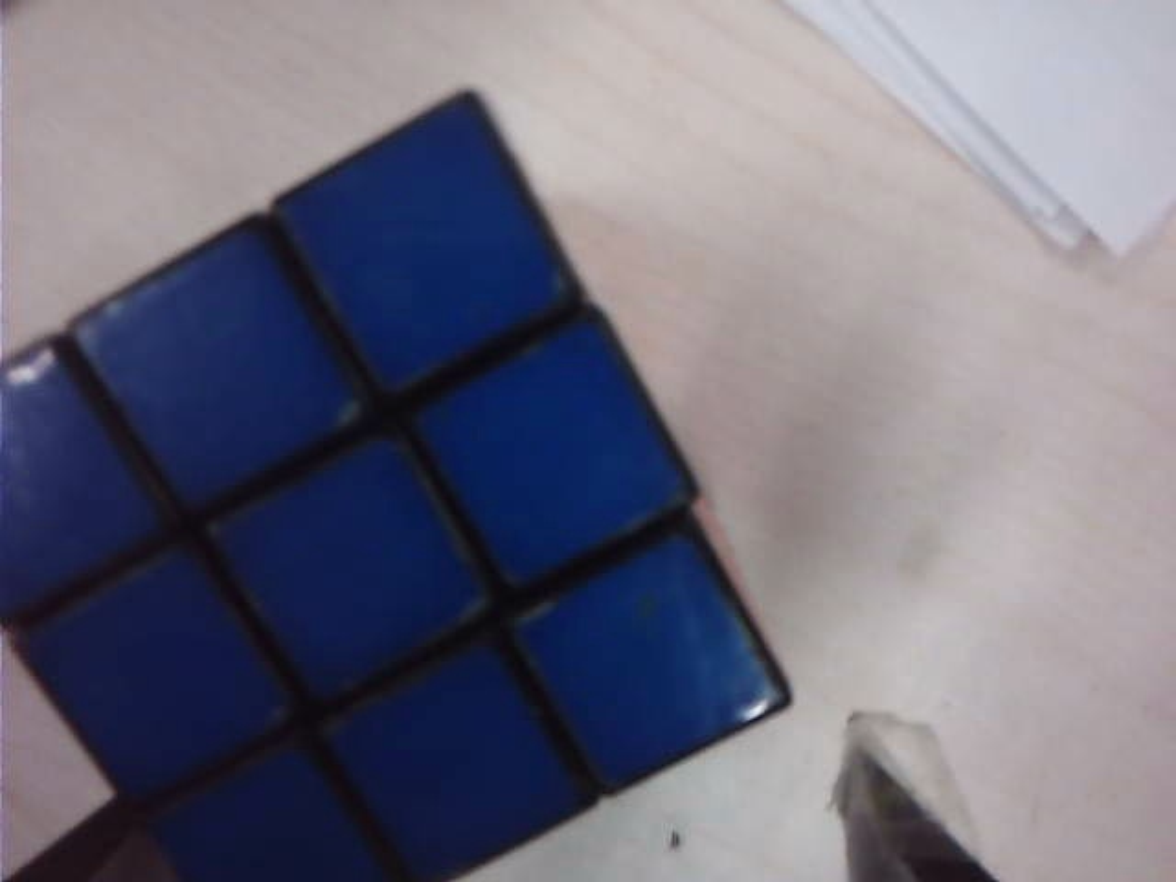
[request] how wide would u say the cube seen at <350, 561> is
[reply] 17 mm.
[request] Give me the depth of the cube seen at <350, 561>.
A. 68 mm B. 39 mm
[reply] A.
